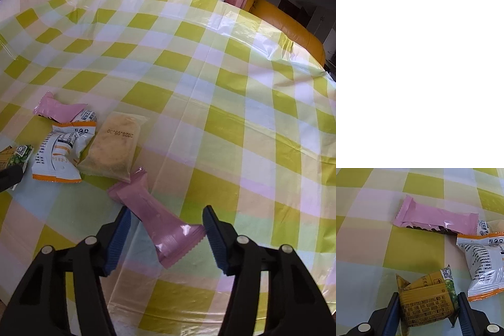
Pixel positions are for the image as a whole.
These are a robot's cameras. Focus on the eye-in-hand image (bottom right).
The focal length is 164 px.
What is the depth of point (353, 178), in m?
0.203
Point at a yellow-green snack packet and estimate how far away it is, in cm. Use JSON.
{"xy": [426, 303], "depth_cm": 10.7}
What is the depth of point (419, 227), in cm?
17.0
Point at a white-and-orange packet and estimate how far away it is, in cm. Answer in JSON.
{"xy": [487, 266], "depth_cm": 13.3}
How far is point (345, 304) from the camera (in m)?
0.120
